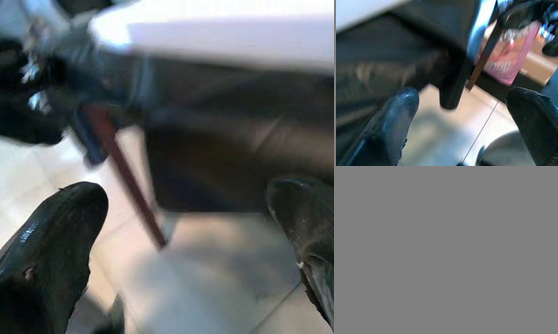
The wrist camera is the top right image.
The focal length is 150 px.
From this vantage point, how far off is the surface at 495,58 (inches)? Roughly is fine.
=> The camera is 37 inches from the surface at 495,58.
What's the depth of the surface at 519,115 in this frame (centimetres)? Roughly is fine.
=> It's 9 centimetres away.
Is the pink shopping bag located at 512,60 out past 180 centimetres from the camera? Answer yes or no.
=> No.
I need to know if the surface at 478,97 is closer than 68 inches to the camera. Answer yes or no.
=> Yes.
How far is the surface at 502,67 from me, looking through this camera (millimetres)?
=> It's roughly 965 millimetres from the lens.
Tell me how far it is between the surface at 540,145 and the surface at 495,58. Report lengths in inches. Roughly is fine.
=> Best guess: 36 inches.
